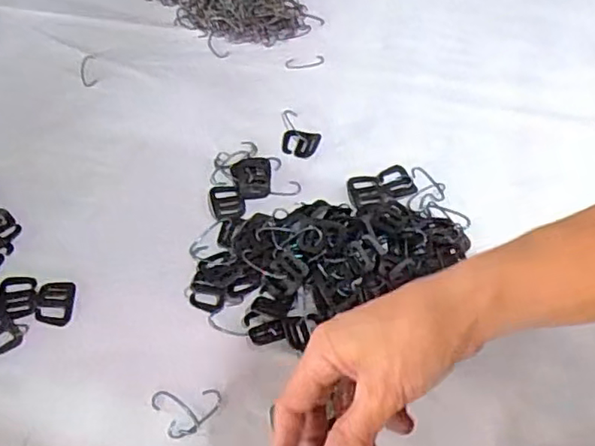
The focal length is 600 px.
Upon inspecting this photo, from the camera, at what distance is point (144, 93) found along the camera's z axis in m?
0.54

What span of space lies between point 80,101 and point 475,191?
13.70 inches

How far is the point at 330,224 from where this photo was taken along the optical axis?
44.1cm

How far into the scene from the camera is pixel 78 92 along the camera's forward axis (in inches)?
20.89

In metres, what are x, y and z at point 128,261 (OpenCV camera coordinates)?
(-0.126, 0.029, 0.448)

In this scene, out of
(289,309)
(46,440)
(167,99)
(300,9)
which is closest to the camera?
(46,440)

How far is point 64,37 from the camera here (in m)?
0.56

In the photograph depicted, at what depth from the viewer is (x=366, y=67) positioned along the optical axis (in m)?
0.56

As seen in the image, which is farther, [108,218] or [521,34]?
[521,34]

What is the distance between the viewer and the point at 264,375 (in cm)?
40.4

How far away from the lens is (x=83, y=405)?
15.52 inches

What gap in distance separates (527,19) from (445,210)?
10.43 inches

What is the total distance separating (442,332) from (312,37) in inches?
15.31

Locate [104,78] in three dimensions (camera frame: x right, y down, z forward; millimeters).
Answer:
(-173, -129, 537)

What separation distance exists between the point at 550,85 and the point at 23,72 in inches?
18.94

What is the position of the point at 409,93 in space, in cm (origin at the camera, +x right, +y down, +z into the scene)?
(10.3, -11.8, 54.9)

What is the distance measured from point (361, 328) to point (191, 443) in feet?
0.53

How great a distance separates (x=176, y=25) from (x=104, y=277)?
0.27 m

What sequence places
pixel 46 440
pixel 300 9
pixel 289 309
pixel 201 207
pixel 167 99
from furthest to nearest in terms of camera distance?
pixel 300 9 → pixel 167 99 → pixel 201 207 → pixel 289 309 → pixel 46 440

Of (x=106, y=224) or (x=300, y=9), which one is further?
(x=300, y=9)

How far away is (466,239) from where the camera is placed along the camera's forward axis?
471mm

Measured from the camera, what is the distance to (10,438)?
380 mm

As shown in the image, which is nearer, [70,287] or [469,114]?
[70,287]
